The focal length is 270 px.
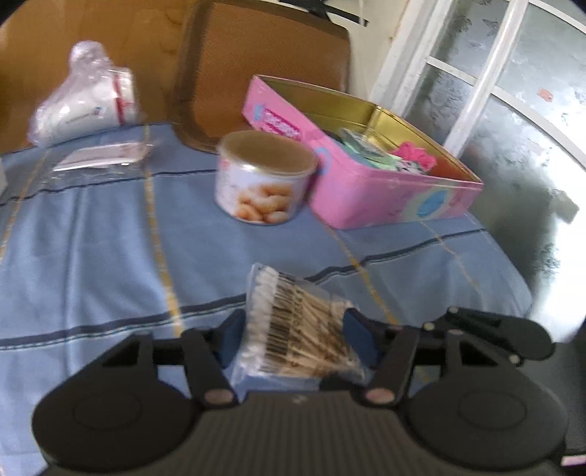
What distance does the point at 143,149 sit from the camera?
0.234 meters

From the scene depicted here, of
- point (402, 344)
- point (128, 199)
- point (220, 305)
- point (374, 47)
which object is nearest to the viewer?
point (402, 344)

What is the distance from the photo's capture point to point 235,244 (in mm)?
206

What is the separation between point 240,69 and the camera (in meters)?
0.373

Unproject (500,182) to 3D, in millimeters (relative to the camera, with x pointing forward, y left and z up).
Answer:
(438, -418, 141)

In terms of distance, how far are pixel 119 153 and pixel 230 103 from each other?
24.7 centimetres

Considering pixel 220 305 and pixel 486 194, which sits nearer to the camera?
pixel 220 305

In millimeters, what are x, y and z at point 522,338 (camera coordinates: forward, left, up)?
(123, -144, -57)

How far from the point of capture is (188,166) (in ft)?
0.878

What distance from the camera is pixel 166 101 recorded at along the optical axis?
1.186 ft

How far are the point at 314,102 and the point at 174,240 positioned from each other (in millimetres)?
406

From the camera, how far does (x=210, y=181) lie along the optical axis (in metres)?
0.256

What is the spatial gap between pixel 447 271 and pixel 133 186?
0.338m

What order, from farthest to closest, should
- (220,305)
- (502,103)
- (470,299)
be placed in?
(502,103)
(470,299)
(220,305)

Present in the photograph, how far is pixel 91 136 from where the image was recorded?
0.873ft

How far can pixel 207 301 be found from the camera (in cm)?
16.4

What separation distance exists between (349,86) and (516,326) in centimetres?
59.4

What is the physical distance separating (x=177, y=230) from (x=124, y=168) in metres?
0.105

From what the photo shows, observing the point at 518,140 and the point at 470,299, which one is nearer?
the point at 470,299

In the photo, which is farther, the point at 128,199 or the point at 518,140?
the point at 518,140

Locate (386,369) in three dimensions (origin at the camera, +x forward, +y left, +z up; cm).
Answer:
(6.8, -2.5, -3.4)

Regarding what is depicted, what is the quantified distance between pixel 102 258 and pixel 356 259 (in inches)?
8.12

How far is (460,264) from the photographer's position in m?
0.288
